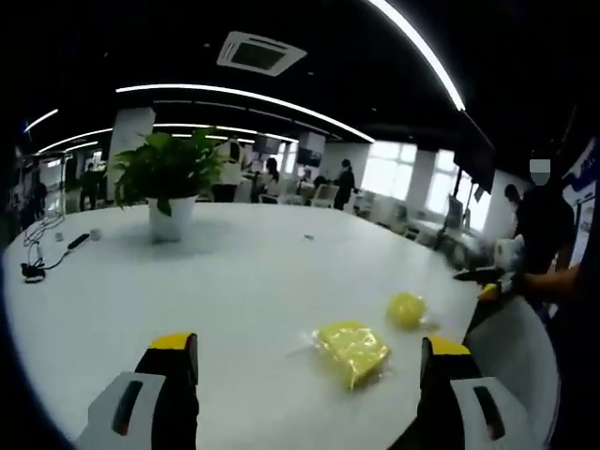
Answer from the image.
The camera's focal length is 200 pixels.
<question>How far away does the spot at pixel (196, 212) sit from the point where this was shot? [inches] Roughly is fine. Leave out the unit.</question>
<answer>29</answer>
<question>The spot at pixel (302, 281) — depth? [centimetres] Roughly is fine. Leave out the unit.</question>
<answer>43</answer>
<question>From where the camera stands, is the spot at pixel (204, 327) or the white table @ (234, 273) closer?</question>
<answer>spot at pixel (204, 327)</answer>
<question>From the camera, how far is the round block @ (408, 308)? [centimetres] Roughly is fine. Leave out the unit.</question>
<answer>34</answer>
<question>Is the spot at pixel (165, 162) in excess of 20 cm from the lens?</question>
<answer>Yes</answer>
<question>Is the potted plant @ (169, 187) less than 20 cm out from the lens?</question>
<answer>No</answer>
